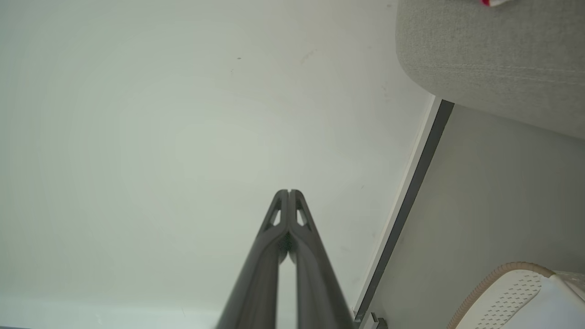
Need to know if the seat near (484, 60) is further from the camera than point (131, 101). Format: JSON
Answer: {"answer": false}
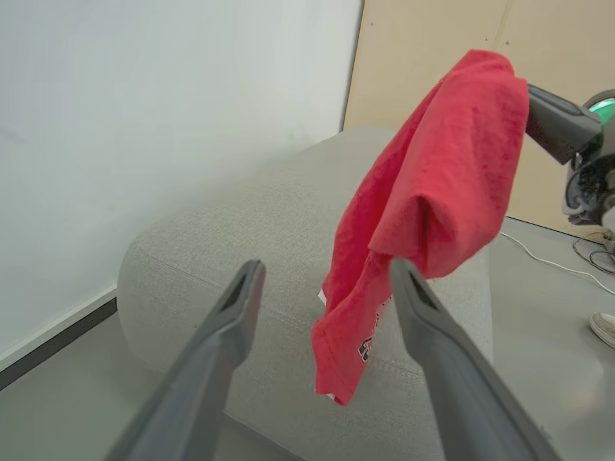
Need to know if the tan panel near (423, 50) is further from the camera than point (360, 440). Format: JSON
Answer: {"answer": true}
